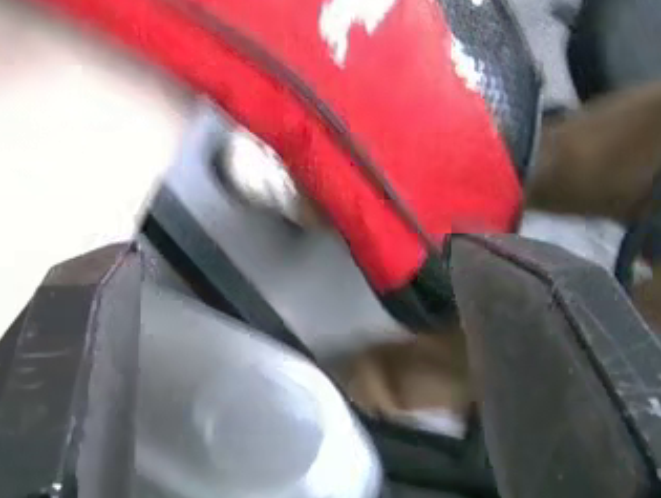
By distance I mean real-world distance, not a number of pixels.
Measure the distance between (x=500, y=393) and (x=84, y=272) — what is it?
1.85 inches

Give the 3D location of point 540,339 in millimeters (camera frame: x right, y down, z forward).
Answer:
(20, 8, 84)

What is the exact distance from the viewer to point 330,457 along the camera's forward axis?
1.313 ft

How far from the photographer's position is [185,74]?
0.168 meters

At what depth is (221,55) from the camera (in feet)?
0.551

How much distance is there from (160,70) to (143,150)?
0.70 inches

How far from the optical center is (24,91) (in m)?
0.140

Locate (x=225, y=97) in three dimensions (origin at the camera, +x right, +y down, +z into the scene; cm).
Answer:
(-2.3, -3.3, 17.5)

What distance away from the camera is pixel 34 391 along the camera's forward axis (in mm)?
68

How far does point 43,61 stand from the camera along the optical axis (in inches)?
5.66

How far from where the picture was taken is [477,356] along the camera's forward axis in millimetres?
102

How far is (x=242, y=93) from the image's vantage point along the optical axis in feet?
0.575

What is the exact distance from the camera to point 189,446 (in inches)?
15.47

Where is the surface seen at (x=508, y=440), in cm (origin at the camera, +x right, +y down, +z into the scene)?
(1.8, 1.9, 9.1)
